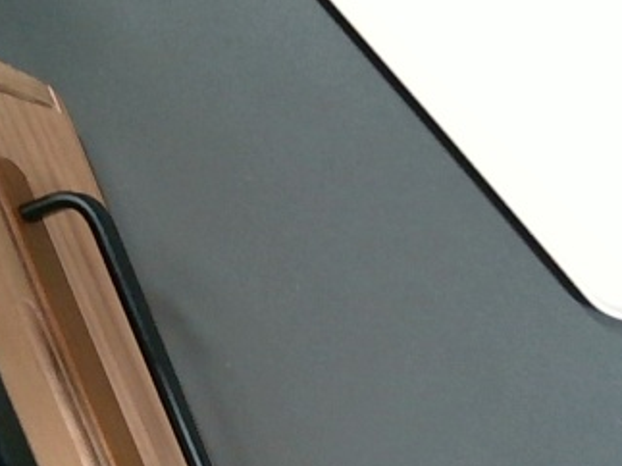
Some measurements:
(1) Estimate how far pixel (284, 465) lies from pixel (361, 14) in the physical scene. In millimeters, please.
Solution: Looks like 259 millimeters.
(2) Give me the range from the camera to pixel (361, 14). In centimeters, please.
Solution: Somewhere near 41.7 centimeters.
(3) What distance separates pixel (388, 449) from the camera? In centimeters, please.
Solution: Around 42.7 centimeters.
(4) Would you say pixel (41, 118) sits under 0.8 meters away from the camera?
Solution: yes
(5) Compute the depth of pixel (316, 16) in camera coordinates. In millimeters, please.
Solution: 420 millimeters or so.
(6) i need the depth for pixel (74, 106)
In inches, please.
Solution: Around 16.8 inches.
